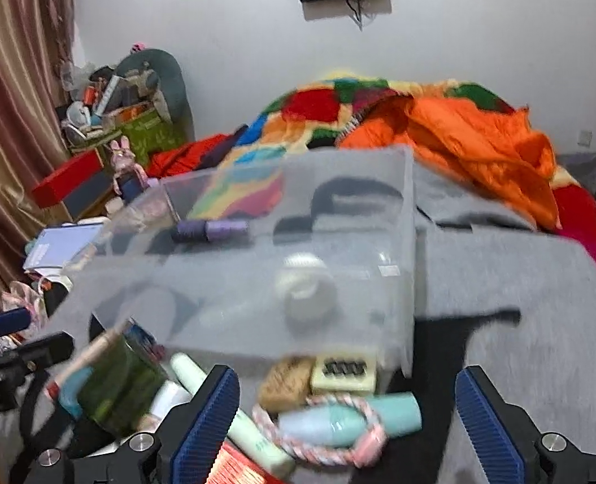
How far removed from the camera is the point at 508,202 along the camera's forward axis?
402 millimetres

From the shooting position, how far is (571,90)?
1251mm

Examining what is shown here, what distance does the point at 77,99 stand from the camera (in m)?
1.737

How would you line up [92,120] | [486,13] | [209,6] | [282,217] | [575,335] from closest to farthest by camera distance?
[575,335], [282,217], [486,13], [209,6], [92,120]

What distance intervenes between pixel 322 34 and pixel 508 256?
65.19 inches

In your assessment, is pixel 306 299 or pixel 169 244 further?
pixel 169 244

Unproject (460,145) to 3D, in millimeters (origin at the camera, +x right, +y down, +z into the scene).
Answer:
(222, -140, 439)

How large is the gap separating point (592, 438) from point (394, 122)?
544 millimetres

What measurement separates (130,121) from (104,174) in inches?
19.22

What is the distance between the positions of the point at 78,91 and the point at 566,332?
2.433 m

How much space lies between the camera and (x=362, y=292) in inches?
6.20

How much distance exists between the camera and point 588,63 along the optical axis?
1.122 m

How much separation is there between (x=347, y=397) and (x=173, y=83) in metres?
1.977

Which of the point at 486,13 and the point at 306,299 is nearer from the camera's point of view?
the point at 306,299

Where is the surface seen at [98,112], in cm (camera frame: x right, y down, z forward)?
(-115.5, -76.0, 166.3)

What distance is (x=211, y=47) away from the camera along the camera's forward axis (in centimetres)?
166.7

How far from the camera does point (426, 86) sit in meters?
0.901

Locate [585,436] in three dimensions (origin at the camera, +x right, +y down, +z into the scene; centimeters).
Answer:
(14.6, 9.7, 11.2)

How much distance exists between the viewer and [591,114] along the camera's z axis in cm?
127.4

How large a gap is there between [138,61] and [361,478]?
2164mm

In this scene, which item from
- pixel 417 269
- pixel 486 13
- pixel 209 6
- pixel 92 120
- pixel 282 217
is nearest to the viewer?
pixel 417 269

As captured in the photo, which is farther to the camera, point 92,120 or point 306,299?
point 92,120

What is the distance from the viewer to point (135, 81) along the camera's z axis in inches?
65.82
